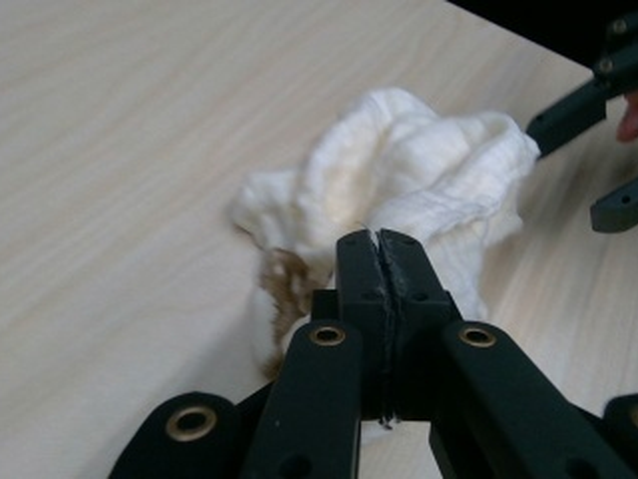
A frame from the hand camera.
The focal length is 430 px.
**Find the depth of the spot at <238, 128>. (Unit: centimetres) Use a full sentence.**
The camera is separated from the spot at <238, 128> by 23.3 cm.

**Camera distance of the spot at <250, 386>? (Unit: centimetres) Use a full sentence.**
The distance from the camera to the spot at <250, 386> is 15.7 cm.

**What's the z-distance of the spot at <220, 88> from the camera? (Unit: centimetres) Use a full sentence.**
The spot at <220, 88> is at a depth of 24.9 cm.

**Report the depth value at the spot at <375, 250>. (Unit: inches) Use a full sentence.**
The camera is separated from the spot at <375, 250> by 4.4 in.

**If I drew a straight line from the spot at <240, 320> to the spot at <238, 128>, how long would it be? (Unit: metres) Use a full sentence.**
The distance separating the spot at <240, 320> and the spot at <238, 128> is roughly 0.110 m.

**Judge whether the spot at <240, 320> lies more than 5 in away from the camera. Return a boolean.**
true

